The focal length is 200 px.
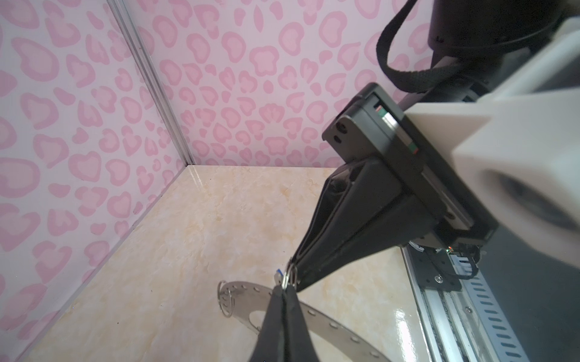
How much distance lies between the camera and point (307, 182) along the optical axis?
649 mm

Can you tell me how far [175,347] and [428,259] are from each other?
0.51 meters

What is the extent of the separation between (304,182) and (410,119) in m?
0.54

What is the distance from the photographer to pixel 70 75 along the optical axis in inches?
18.39

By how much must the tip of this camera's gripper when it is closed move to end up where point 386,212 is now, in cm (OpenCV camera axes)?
(5.5, -3.5, 1.2)

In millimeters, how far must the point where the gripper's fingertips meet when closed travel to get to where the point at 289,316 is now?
22

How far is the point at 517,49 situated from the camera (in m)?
0.11

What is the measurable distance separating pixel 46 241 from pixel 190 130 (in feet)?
1.58

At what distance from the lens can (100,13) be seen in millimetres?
524

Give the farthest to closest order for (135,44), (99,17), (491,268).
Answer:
1. (135,44)
2. (99,17)
3. (491,268)

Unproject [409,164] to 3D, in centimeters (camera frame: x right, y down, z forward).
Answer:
(6.5, -0.8, 10.4)

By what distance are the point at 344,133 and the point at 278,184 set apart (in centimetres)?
54.6

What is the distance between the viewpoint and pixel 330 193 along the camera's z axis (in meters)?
0.15

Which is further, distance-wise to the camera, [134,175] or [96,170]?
[134,175]

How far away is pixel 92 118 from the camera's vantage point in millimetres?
512

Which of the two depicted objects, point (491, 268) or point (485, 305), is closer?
point (485, 305)

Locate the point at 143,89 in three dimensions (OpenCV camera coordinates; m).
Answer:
(-0.443, -0.273, 0.649)

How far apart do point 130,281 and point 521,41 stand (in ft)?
2.16

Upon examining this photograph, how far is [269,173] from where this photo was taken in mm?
705

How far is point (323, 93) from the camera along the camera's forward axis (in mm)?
626

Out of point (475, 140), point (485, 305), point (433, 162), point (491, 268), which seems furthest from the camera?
point (491, 268)

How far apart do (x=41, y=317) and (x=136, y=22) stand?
0.72m

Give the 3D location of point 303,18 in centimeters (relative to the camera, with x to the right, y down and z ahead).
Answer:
(5.7, -39.3, 52.4)

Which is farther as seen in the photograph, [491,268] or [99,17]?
[99,17]

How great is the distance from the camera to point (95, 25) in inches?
20.28

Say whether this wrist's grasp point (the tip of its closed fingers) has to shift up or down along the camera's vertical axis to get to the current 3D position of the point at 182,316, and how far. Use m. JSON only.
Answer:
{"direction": "down", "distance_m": 0.198}

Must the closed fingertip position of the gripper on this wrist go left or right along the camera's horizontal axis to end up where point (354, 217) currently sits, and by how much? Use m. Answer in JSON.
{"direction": "right", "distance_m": 0.039}
